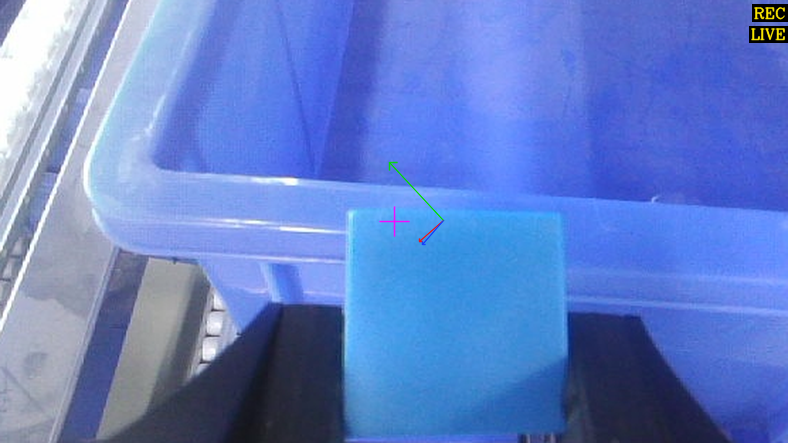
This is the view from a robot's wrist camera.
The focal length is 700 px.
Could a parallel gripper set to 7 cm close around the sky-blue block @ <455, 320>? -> yep
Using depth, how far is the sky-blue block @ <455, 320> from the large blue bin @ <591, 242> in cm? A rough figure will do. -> About 8 cm.
